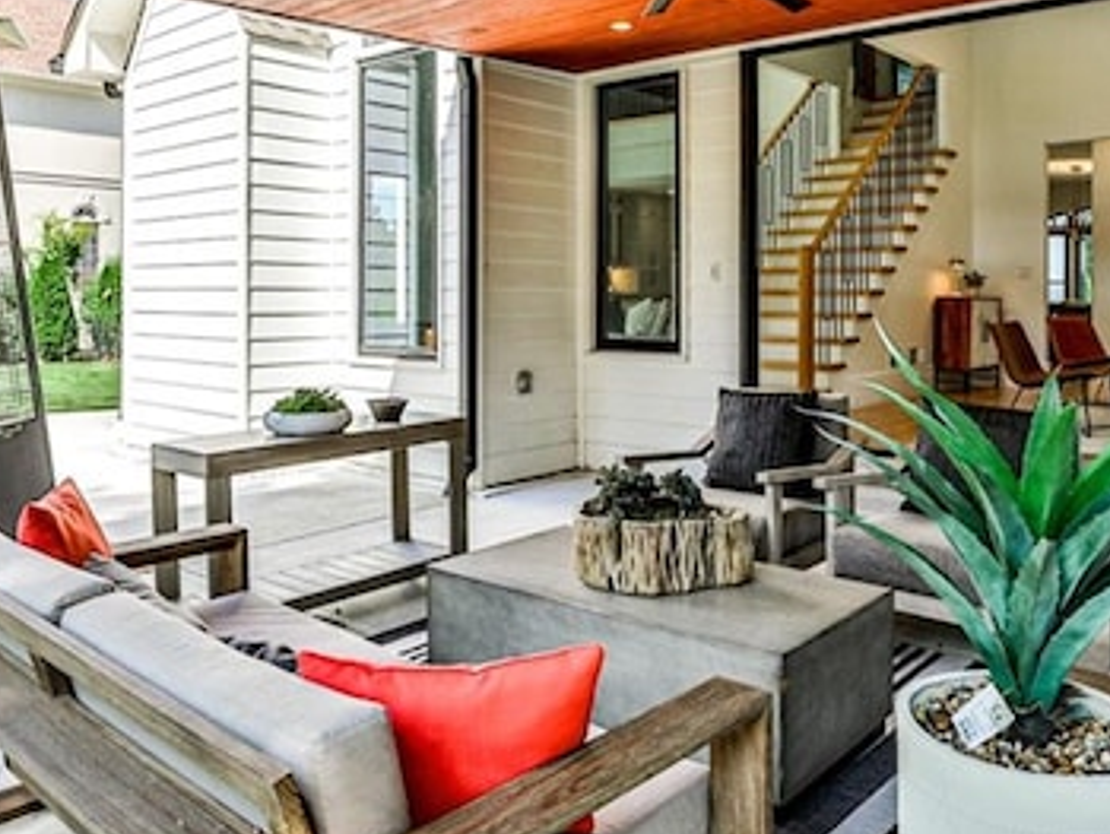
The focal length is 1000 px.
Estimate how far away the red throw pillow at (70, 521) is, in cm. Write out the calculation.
Edges: (58, 480), (109, 560)
True size ≈ 22.4 cm
Apparent size = √((109 - 58)² + (560 - 480)²) = 95 px
Distance = focal length · true size / apparent size = 1000 · 22.4 / 95 = 235.8 cm
